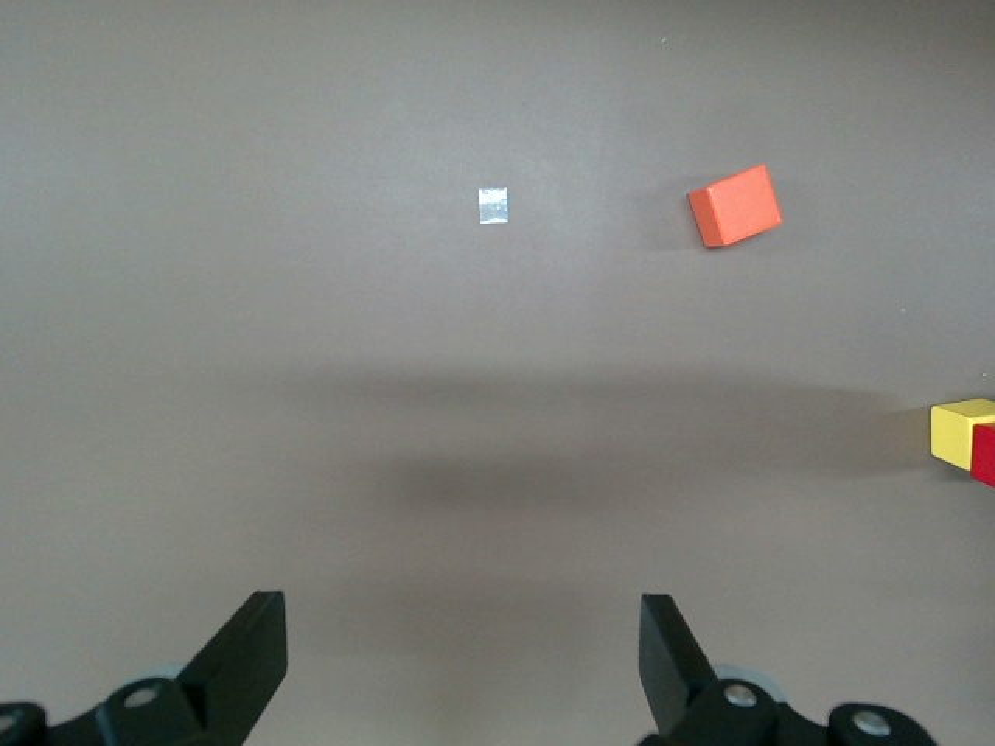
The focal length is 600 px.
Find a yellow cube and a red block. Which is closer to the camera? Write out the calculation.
Yellow cube: at (952, 420), depth ~ 53.1 cm
Red block: at (734, 209), depth ~ 47.5 cm
Comparison: 47.5 < 53.1
Answer: red block
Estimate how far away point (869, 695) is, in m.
0.608
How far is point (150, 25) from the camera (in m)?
0.489
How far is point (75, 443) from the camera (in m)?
0.552
